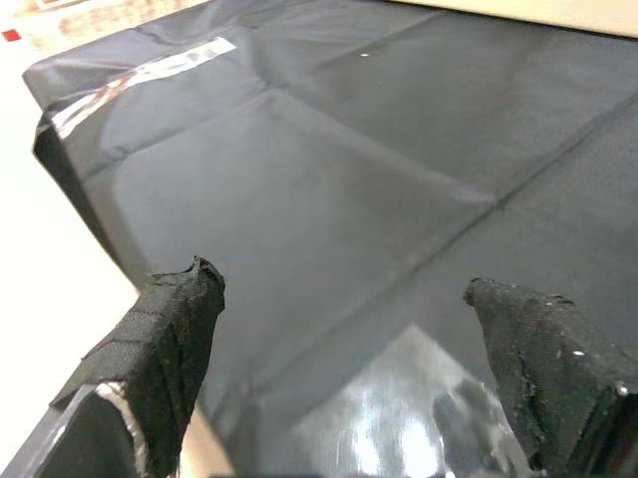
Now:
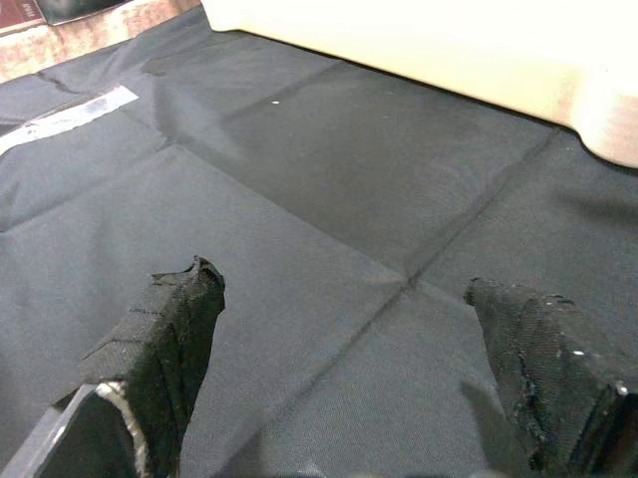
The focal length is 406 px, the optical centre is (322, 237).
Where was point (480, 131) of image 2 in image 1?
[570, 81]
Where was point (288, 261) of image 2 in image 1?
[387, 183]
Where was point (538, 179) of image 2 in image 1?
[630, 123]
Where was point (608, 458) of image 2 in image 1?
on the gripper
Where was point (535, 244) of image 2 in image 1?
[624, 177]
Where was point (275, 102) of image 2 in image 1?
[365, 54]
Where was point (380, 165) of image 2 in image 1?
[470, 108]
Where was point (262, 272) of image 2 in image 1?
[364, 191]
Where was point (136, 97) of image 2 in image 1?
[233, 47]
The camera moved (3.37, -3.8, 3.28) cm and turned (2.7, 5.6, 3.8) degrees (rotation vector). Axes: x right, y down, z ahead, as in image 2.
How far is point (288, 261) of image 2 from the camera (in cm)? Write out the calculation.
Same point in image 1: (387, 183)
Lens distortion: small
With the camera's turn undone = (387, 183) rotated by (-2.7, -5.6, -3.8) degrees = (344, 200)
Shift in y = 200 − 261 = -61 px
Pixels from centre = 200 − 237 = -37 px
Depth = (focal length × move down − pixels from centre × move ahead) / shift = (406 × (-3.8) − (-37) × 3.28) / (-61) = (-1542.8 − (-121.36)) / (-61) = -1421.44 / (-61) = 23.3 cm
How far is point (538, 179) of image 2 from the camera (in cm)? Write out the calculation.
Same point in image 1: (630, 123)
Lens distortion: small
With the camera's turn undone = (630, 123) rotated by (-2.7, -5.6, -3.8) degrees = (562, 133)
Shift in y = 133 − 179 = -46 px
Pixels from centre = 133 − 237 = -104 px
Depth = (focal length × move down − pixels from centre × move ahead) / shift = (406 × (-3.8) − (-104) × 3.28) / (-46) = (-1542.8 − (-341.12)) / (-46) = -1201.68 / (-46) = 26.1 cm
